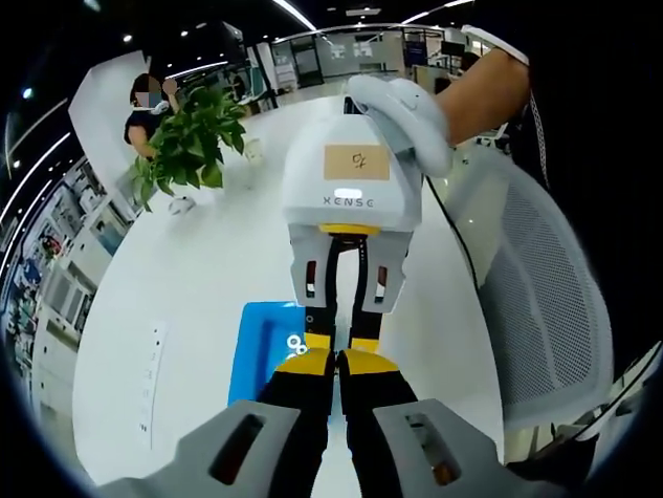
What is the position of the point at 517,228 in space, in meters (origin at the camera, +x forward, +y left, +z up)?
(0.258, -0.295, 0.033)

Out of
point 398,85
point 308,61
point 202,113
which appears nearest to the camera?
point 398,85

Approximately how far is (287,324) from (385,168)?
287mm

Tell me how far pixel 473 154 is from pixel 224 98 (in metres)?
0.619

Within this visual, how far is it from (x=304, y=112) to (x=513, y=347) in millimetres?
1364

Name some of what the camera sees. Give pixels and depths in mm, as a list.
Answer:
- container (257, 348): 286 mm

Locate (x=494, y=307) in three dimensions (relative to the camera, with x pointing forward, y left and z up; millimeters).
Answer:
(282, -268, -97)

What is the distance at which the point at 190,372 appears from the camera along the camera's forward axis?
0.278 meters

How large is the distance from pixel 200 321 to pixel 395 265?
0.370 metres

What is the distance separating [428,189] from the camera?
1.506 feet

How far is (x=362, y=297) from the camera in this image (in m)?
0.156

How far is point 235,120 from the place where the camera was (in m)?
0.464

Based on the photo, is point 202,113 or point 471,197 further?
point 202,113

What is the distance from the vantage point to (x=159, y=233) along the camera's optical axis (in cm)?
58.4

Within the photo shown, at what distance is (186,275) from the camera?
1.406 ft

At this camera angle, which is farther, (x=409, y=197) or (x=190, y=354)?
(x=190, y=354)

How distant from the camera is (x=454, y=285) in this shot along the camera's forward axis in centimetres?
30.2

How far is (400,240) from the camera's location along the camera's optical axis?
0.143 m
